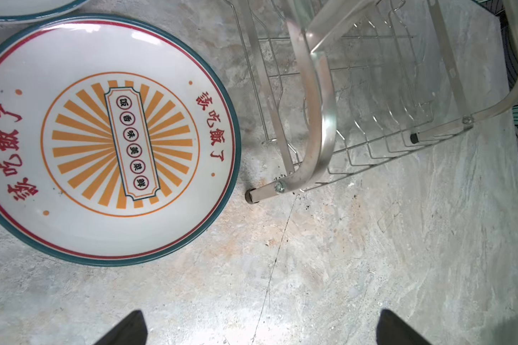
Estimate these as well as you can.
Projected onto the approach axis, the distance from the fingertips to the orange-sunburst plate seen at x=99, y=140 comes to 14.3cm.
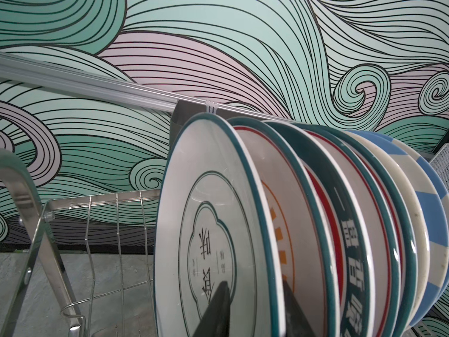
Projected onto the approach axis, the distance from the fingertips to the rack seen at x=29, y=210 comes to 7.6cm.
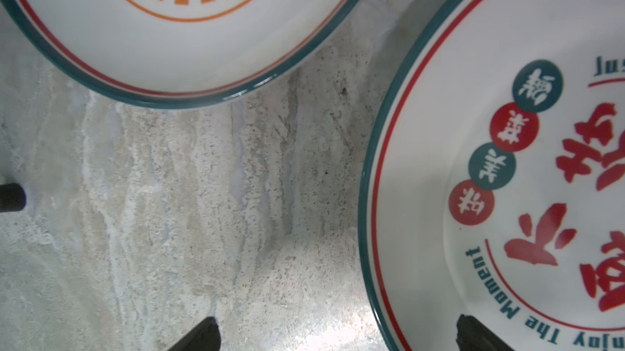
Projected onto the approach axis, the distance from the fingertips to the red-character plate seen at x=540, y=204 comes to 2.6cm.
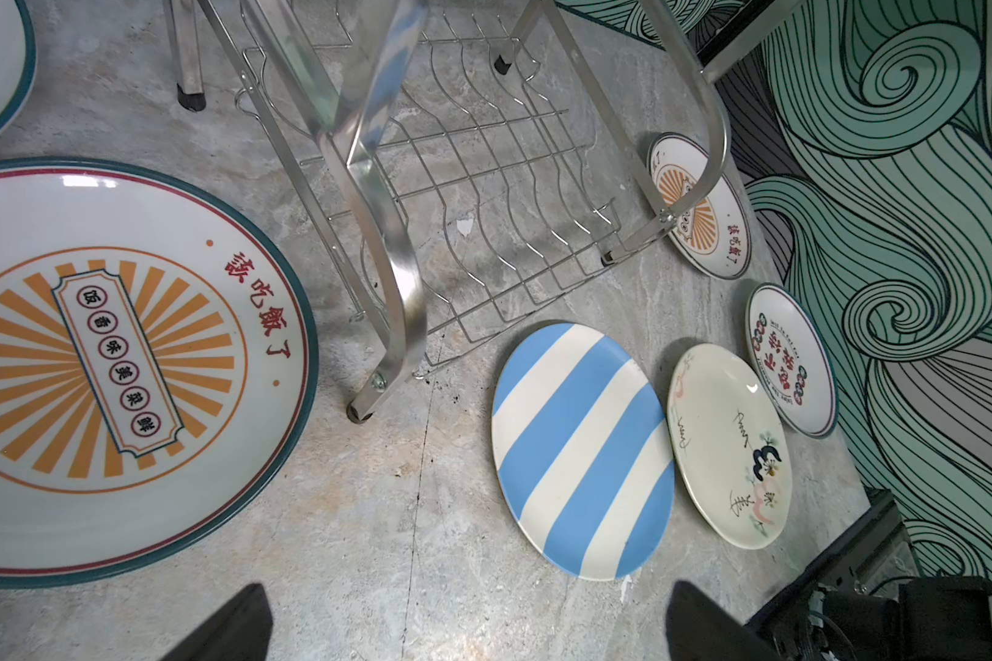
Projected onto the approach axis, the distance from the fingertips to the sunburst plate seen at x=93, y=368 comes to 13.2cm.
